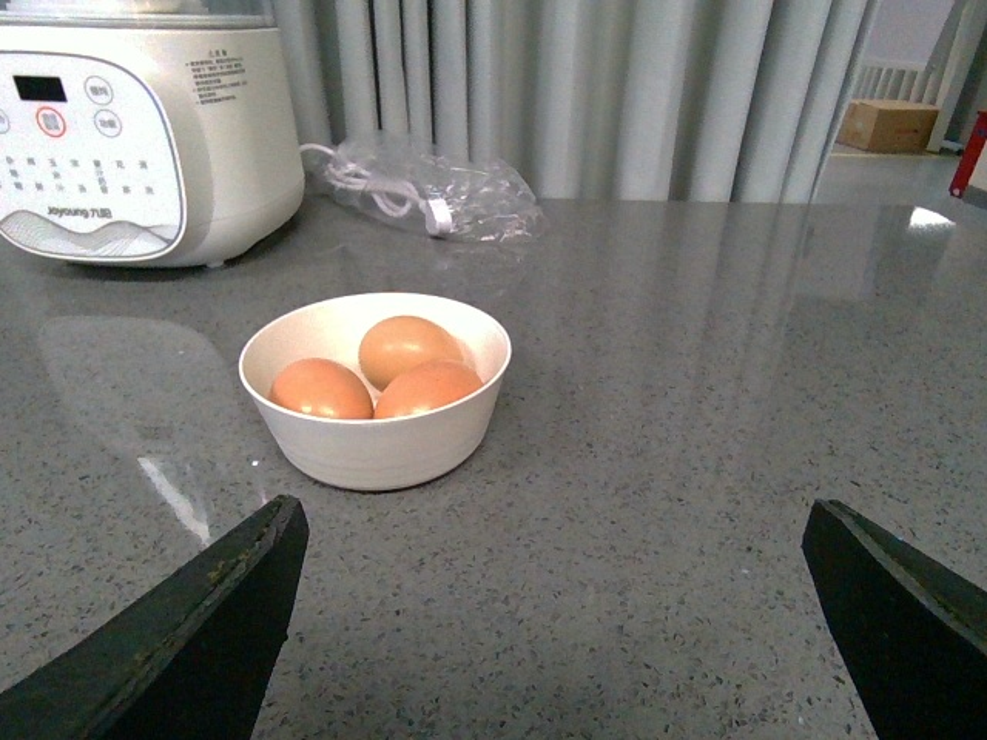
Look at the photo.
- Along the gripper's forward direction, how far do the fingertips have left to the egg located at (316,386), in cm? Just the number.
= 14.1
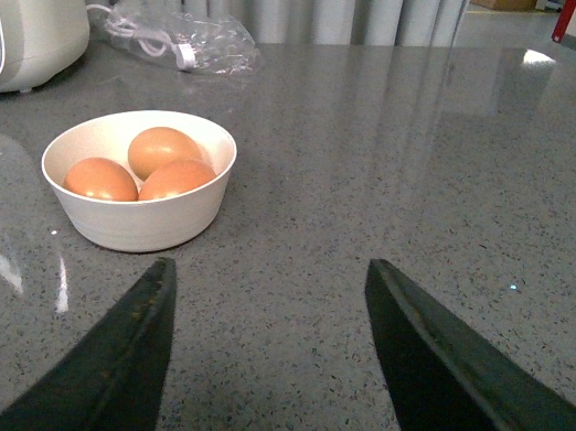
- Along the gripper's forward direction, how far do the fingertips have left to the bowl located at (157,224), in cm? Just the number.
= 11.6
